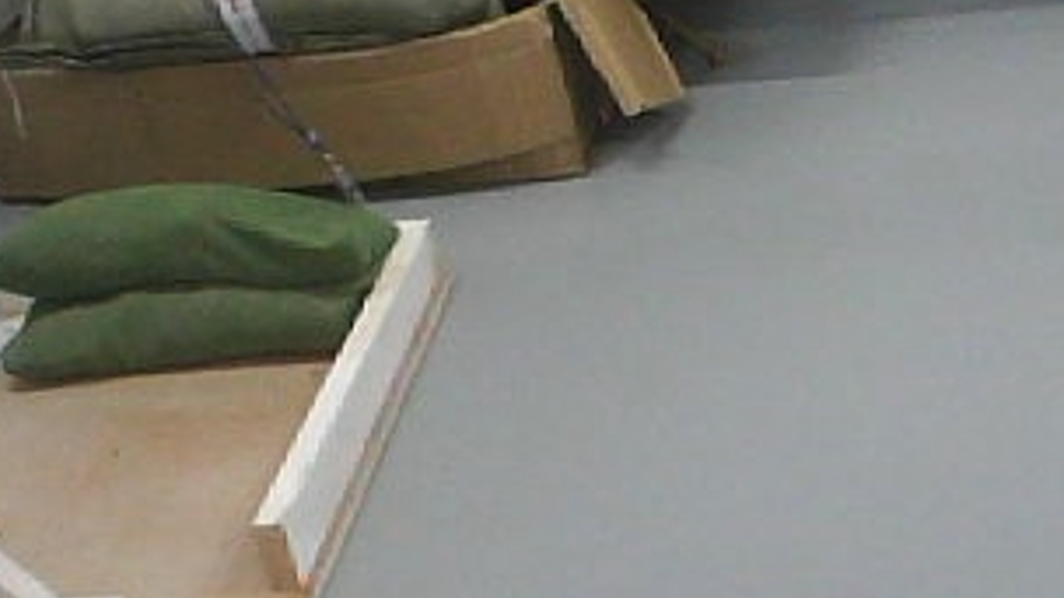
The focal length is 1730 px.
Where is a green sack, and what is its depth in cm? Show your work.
Position in the image: (131, 236)
Edge pixels: (185, 187), (188, 285)
Size in the image = sqrt((188 - 185)^2 + (285 - 187)^2) = 98 px
Actual size: about 11.5 cm
Depth = focal length * actual size / size in the image = 1730 * 11.5 / 98 = 203.0 cm
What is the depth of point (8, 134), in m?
2.489
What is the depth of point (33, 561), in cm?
174.5
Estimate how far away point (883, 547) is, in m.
1.630
